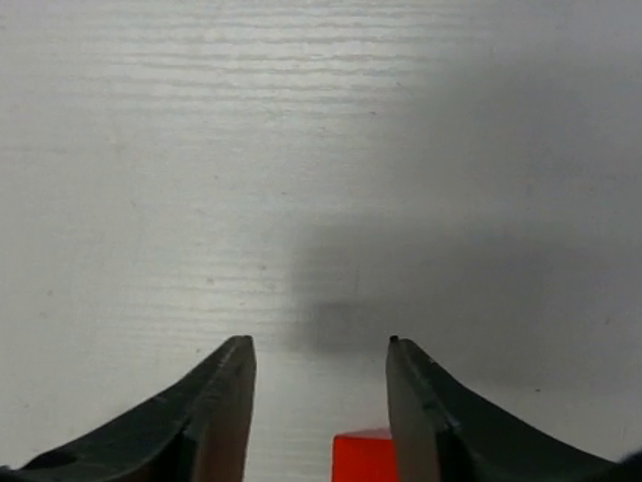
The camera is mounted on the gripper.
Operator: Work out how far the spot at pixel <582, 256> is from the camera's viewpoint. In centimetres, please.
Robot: 16.3cm
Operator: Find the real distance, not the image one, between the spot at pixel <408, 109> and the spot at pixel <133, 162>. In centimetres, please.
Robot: 8.1cm
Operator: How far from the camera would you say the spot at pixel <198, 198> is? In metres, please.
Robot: 0.175m
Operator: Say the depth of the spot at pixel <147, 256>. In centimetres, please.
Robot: 18.2cm
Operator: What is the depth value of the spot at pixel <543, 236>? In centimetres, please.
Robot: 16.3cm
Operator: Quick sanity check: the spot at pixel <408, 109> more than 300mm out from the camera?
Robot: no
